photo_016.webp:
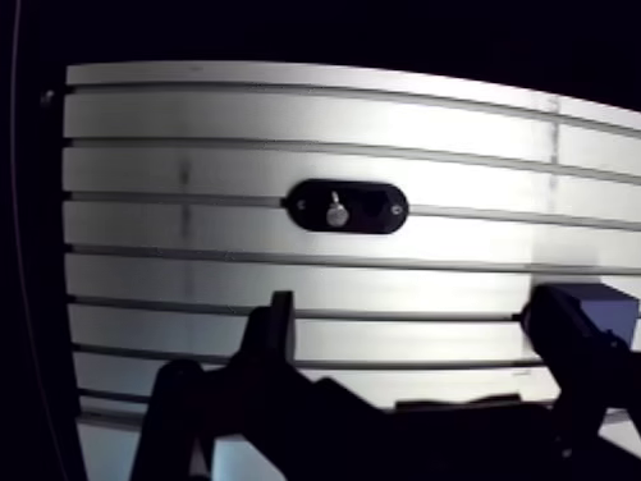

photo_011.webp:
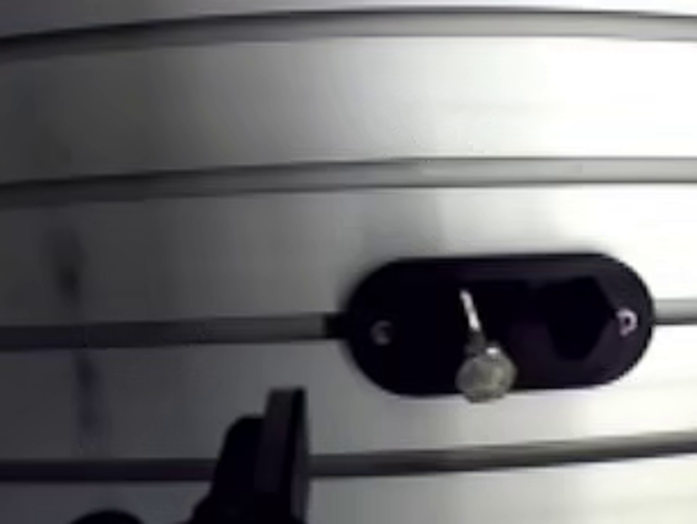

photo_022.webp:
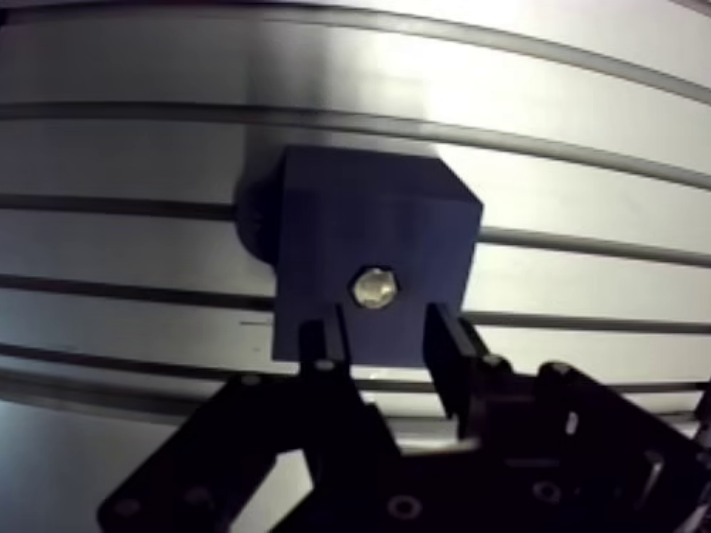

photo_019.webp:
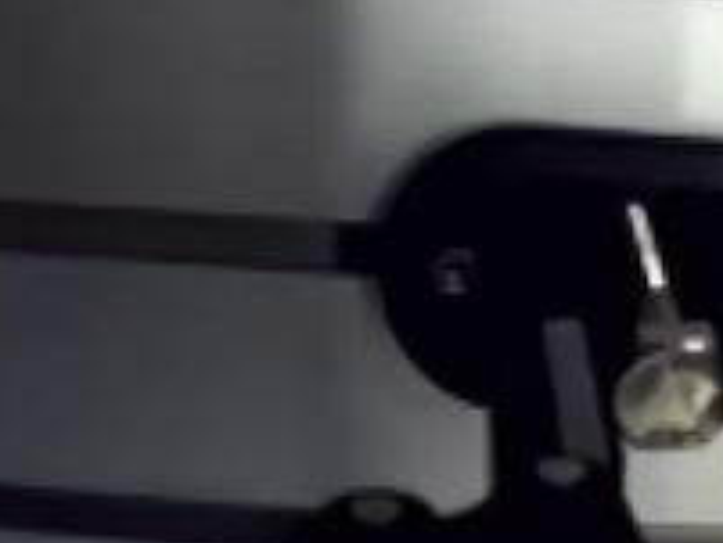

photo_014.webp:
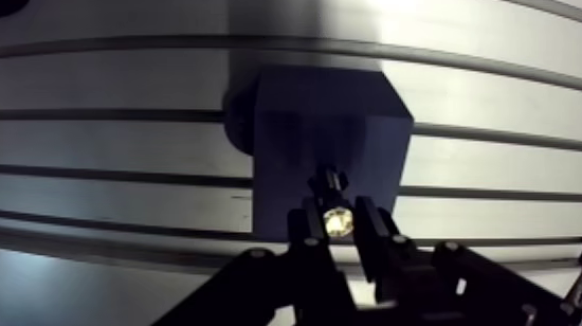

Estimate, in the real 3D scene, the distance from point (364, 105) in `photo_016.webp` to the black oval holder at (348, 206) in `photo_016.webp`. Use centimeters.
9.0

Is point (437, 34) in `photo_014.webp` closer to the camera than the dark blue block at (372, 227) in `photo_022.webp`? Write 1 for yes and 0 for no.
0

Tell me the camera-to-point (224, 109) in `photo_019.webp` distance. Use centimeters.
21.5

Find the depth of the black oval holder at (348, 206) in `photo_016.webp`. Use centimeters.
42.0

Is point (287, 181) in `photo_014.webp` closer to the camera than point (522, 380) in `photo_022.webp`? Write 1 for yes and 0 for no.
0

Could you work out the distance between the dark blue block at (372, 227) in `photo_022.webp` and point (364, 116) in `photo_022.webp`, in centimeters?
7.9

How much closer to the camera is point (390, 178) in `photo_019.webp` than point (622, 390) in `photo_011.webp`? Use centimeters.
8.1

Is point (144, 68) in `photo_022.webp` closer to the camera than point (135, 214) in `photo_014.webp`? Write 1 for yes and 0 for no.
1

